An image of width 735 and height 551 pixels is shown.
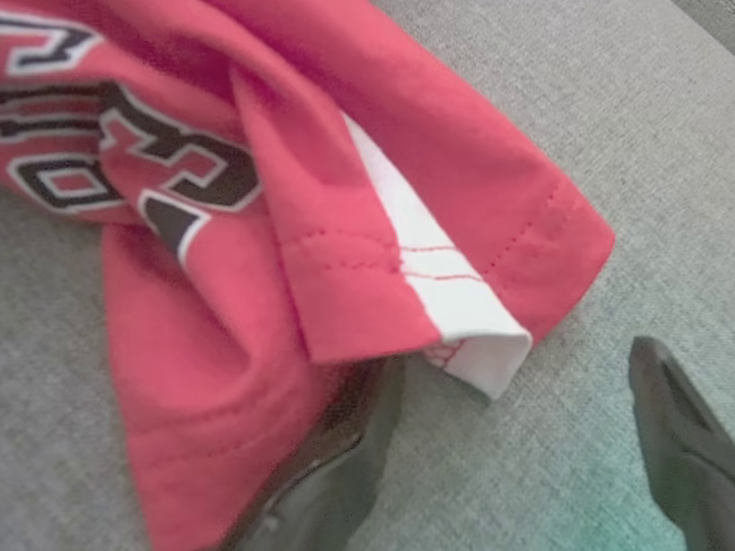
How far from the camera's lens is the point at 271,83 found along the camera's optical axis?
9.2 cm

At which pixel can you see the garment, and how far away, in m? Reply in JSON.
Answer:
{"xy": [177, 87], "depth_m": 0.092}

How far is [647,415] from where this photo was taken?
85 millimetres

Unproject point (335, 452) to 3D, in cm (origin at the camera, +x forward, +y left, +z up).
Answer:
(8.0, 0.4, -2.5)

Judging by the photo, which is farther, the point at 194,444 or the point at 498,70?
the point at 498,70

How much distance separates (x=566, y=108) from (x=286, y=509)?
13.3 centimetres

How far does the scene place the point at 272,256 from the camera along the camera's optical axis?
0.091m

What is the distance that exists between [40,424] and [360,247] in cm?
5.6

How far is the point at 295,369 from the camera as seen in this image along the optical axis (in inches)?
3.37

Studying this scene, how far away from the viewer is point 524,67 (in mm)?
162

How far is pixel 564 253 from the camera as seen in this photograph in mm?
106

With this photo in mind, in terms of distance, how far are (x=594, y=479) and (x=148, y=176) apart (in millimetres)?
94

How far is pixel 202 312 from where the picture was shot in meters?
0.096

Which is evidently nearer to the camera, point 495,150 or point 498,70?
point 495,150

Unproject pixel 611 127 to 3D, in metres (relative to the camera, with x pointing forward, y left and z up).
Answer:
(0.158, -0.072, 0.045)

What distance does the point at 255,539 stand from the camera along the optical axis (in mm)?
69

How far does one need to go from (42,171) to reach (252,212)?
0.034 meters
